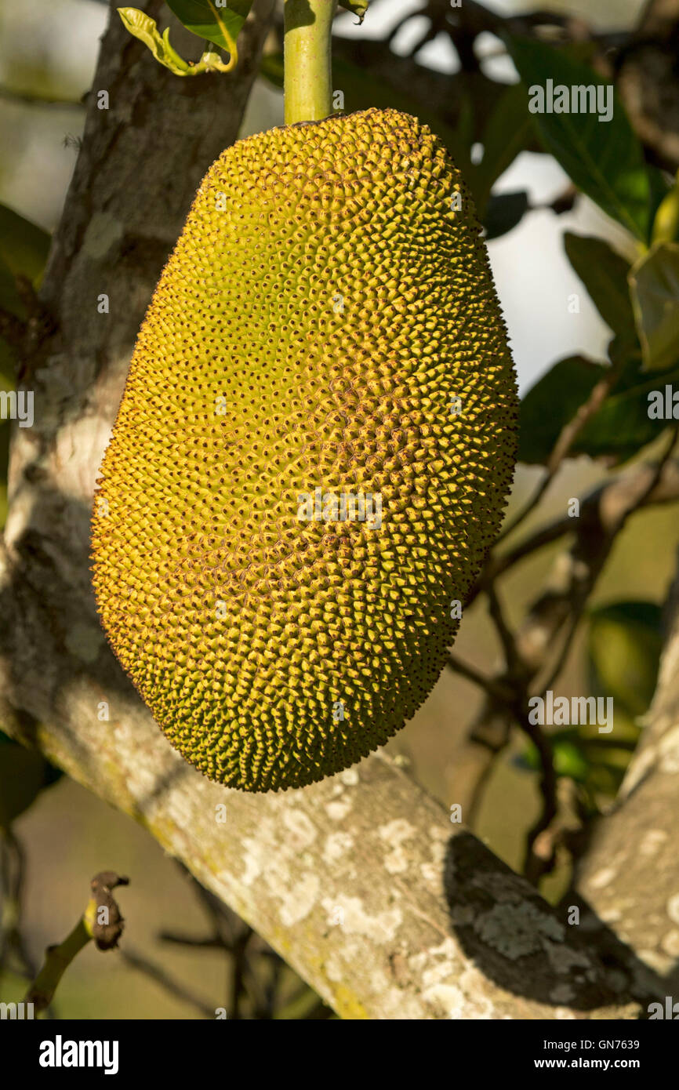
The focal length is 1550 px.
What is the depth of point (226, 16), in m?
0.770
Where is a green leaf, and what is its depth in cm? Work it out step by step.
Position in the image: (590, 137)
Opposite edges: (524, 39), (648, 231)
Size in pixels = sqrt((648 - 524)^2 + (231 - 39)^2) = 229 px
Real size ≈ 15.4 cm
Depth = focal length * real size / size in pixels = 1550 * 15.4 / 229 = 104.2 cm
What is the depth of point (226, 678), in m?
0.727
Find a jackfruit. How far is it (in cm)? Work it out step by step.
Position in the image: (305, 452)
Opposite edges: (251, 790), (371, 109)
Size in pixels = sqrt((371 - 251)^2 + (790 - 109)^2) = 691 px
Real size ≈ 33.0 cm
Depth = focal length * real size / size in pixels = 1550 * 33.0 / 691 = 74.0 cm
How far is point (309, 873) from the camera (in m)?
0.882
